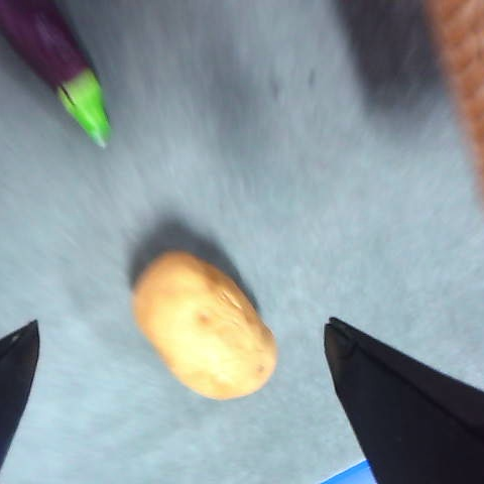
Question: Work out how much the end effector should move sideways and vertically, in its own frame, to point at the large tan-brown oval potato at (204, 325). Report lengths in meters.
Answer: It's 0.011 meters to the right and 0.050 meters down.

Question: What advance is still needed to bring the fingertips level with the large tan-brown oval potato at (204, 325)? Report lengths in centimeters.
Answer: 8.9 centimeters in the pointing direction.

